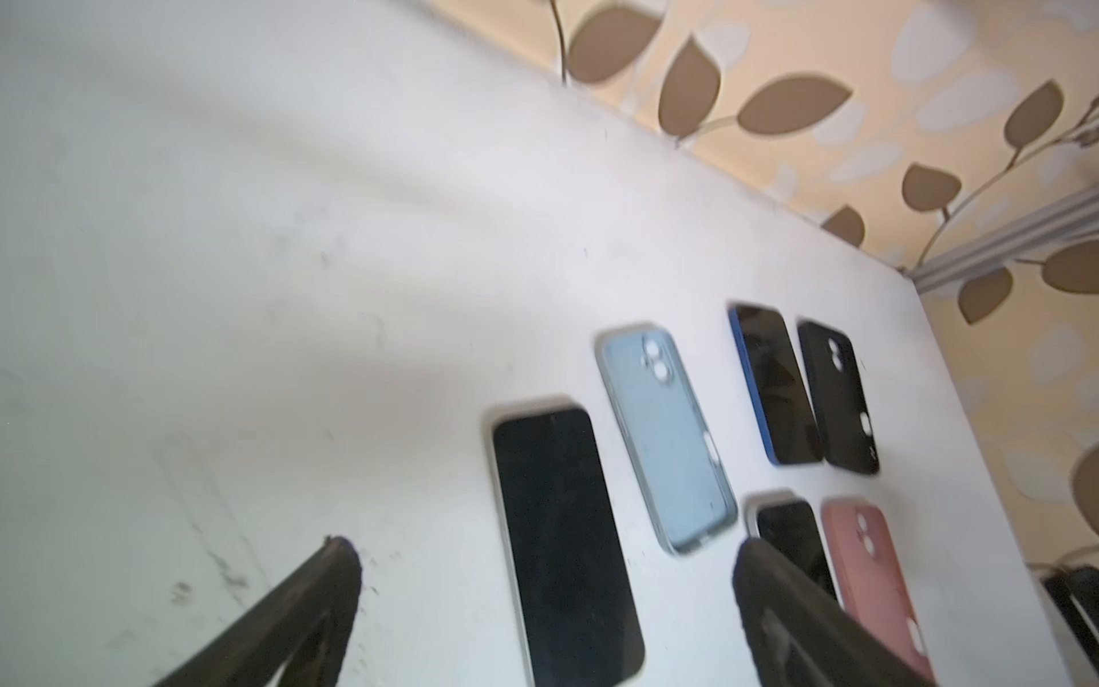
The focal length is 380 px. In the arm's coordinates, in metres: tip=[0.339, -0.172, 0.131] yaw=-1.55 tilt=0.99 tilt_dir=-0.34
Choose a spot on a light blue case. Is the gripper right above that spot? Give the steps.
Light blue case: pixel (659, 433)
Going straight down, the gripper lands at: (425, 550)
Offset right in the picture ≈ 0.163 m
Offset up in the picture ≈ 0.070 m
Picture right, in the arm's axes = (cos(yaw), sin(yaw)) = (cos(-1.55), sin(-1.55)) = (0.021, -1.000)
Picture up, in the arm's axes = (-sin(yaw), cos(yaw)) = (1.000, 0.021)
Move = offset right × picture right + offset up × picture up = 0.163 × (0.021, -1.000) + 0.070 × (1.000, 0.021) = (0.073, -0.162) m
Target = tip + move = (0.339, -0.172) + (0.073, -0.162) = (0.412, -0.334) m
Distance to move = √(0.073² + (-0.162)²) = 0.178 m
Lined up (within 0.02 m)? 0.178 ≥ 0.02, so no
